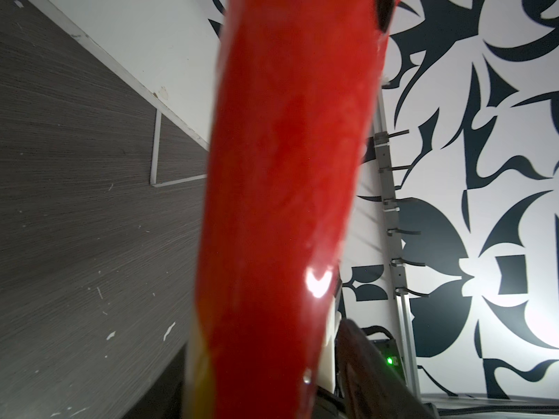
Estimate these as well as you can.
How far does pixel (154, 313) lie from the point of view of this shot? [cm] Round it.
39 centimeters
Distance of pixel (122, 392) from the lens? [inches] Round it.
13 inches
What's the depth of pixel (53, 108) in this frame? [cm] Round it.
28 centimeters
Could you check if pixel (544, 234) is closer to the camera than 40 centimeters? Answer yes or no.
No
